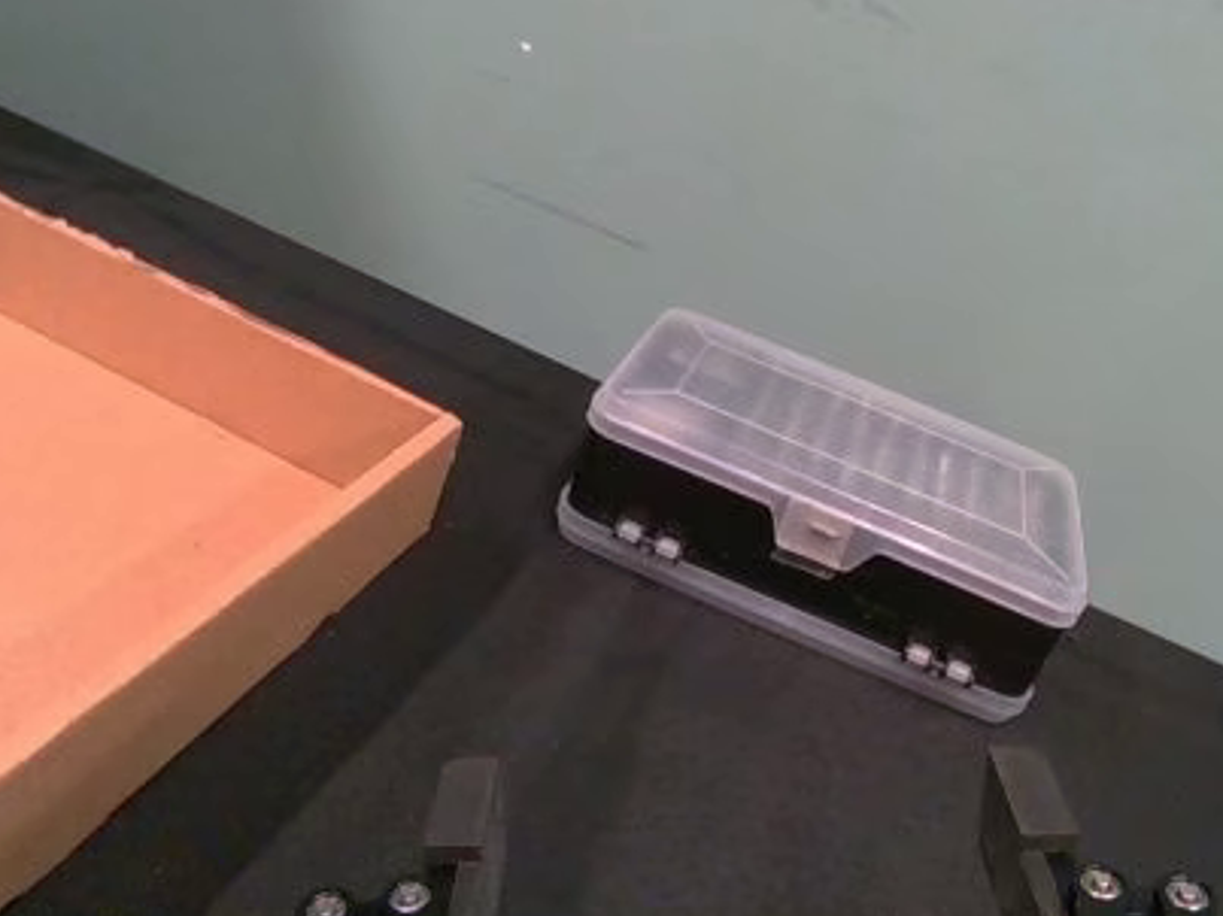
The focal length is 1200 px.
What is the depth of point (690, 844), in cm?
28.2
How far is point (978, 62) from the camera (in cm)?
62.7
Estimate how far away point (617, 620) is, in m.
0.34
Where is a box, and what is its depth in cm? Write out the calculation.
Pixel: (881, 532)
Edge pixels: (593, 409), (1079, 615)
Span in the image = √((1079 − 593)² + (615 − 409)²) = 528 px
Real span ≈ 15.1 cm
Depth = focal length × real span ÷ span in the image = 1200 × 15.1 ÷ 528 = 34.3 cm
